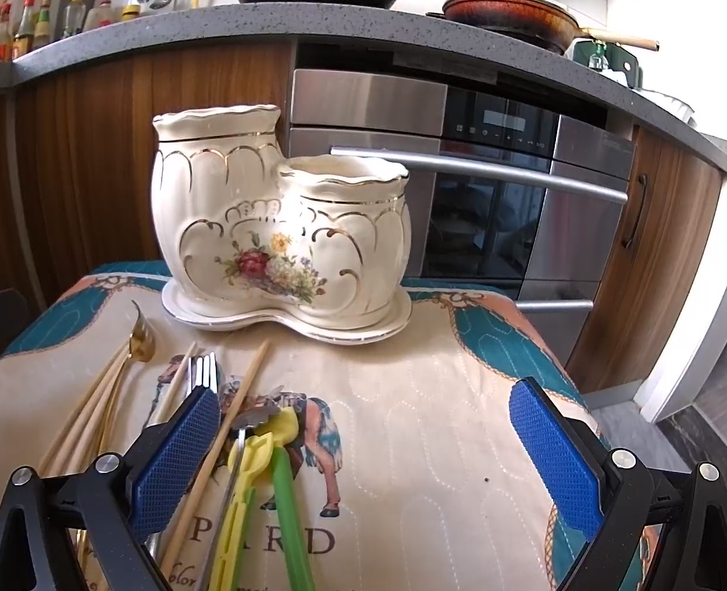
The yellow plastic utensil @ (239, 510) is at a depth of 12.8cm.
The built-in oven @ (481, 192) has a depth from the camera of 48.7cm.
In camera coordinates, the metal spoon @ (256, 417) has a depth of 17.1cm.
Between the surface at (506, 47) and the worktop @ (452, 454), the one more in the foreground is the worktop @ (452, 454).
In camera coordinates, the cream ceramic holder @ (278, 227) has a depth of 19.7cm.
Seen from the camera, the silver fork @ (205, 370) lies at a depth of 20.8cm.
